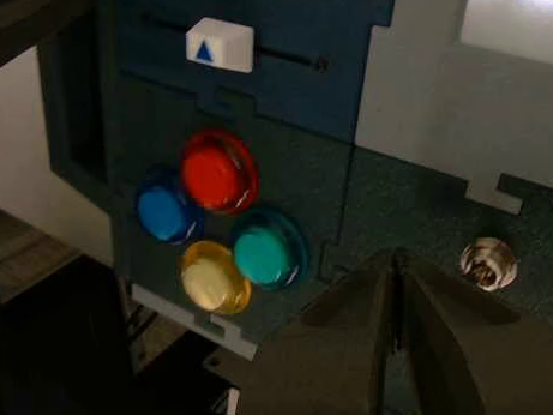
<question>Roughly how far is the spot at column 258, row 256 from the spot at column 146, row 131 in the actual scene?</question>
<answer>2.6 inches</answer>
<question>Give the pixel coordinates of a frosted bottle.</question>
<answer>not in this picture</answer>
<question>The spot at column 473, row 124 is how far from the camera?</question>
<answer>5.3 inches</answer>
